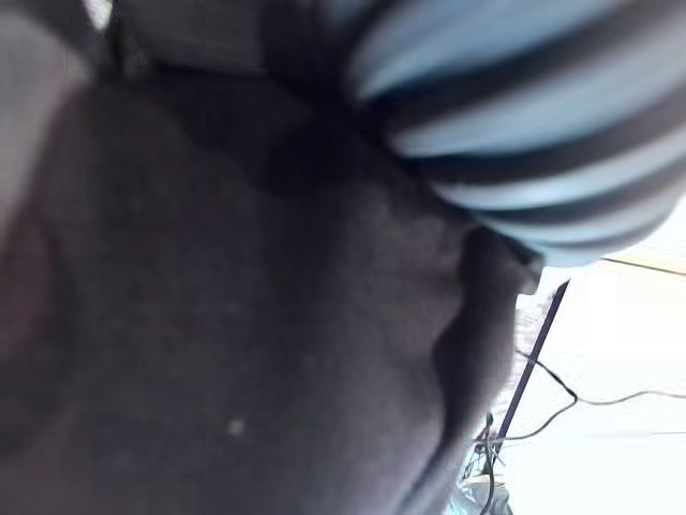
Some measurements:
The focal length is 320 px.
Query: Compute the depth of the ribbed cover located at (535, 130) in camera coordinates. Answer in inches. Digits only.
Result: 2.0
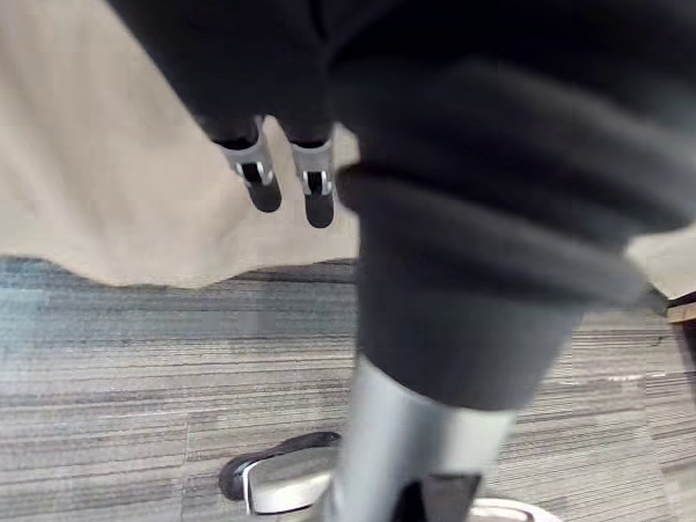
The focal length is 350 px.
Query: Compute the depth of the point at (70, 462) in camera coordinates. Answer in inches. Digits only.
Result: 19.4
